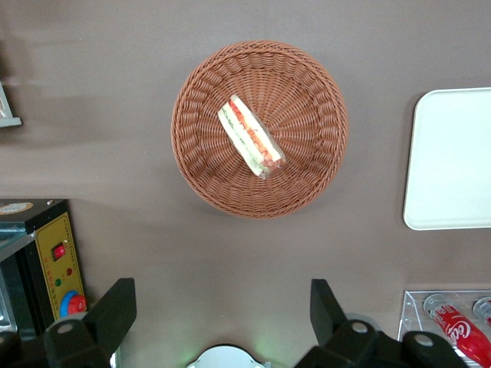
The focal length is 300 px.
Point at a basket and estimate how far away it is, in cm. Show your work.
Location: (201, 165)
Edges: (259, 41), (259, 218)
Size in the image = 218 - 41 = 177 px
True size ≈ 29.1 cm
Depth = focal length · true size / size in the image = 300 · 29.1 / 177 = 49.3 cm
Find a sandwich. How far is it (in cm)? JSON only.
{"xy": [251, 136], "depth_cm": 45.7}
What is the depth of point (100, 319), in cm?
11.3
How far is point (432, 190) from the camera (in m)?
0.573
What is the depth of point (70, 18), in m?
0.498
